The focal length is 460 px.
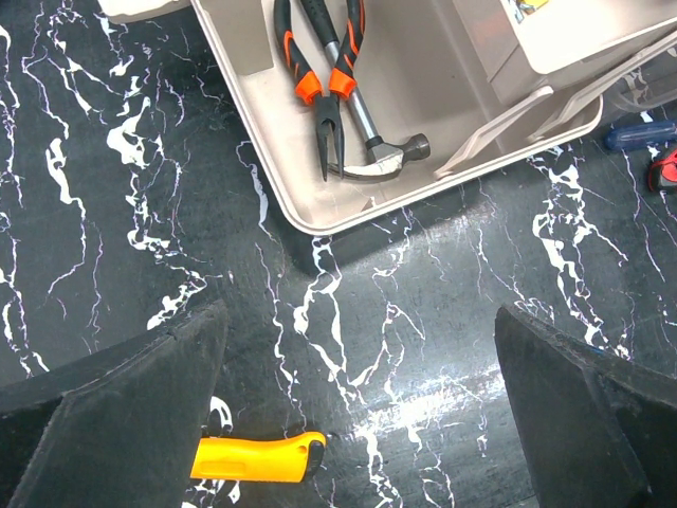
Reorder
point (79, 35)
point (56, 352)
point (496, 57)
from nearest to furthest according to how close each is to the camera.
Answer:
1. point (496, 57)
2. point (56, 352)
3. point (79, 35)

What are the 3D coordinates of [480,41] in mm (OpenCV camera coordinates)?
(79, -118, 250)

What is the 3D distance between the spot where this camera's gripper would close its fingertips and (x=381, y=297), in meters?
0.216

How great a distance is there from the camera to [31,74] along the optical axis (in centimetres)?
36.9

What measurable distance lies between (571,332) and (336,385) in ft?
0.656

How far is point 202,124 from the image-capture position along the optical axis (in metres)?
0.373

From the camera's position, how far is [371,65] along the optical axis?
38.4 centimetres

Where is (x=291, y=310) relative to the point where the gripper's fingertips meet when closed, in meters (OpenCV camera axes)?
(-0.043, 0.025, 0.208)

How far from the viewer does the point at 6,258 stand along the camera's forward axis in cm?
34.9

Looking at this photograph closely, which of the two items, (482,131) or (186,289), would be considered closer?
(482,131)

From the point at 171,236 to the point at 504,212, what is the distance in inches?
10.62

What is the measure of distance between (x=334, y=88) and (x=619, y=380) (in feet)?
1.026

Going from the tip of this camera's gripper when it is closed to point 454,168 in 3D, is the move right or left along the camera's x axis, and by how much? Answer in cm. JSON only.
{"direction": "right", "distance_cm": 6.7}

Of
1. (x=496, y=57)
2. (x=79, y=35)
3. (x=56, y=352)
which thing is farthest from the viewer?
(x=79, y=35)

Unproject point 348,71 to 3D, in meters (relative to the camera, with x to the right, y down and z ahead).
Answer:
(0.008, -0.140, 0.352)

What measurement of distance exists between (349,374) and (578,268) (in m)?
0.213

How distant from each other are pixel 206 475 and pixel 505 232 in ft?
0.967

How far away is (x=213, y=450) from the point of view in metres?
0.319

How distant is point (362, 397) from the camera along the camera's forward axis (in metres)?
0.351

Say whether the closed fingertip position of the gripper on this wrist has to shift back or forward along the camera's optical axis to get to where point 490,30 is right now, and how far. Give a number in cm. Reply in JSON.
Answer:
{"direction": "forward", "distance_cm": 8.8}

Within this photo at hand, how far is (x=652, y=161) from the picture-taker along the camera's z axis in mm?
396

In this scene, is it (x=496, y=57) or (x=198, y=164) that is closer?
(x=496, y=57)

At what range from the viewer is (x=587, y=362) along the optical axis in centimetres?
9.0

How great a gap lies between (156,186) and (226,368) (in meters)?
0.151

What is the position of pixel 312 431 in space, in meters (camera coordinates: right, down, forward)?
(-0.019, 0.134, 0.345)

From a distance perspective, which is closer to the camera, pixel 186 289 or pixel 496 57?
pixel 496 57

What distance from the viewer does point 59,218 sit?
0.355 metres
